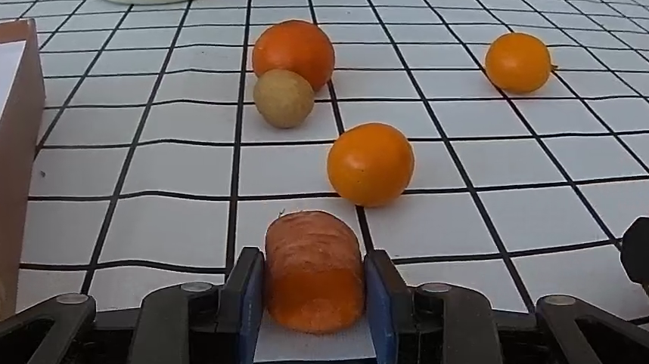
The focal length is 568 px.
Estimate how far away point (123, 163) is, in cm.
23.4
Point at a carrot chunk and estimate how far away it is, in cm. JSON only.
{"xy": [313, 271], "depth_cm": 13.5}
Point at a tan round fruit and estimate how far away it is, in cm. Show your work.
Position in the image: (284, 99)
Endpoints: (254, 99), (315, 99)
Size in the image = 315 - 254 = 61 px
Actual size ≈ 2.7 cm
Depth = focal length * actual size / size in the image = 568 * 2.7 / 61 = 25.1 cm
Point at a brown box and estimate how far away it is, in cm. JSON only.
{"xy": [2, 165], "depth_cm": 16.6}
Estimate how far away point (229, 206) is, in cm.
21.0
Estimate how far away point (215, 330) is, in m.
0.099
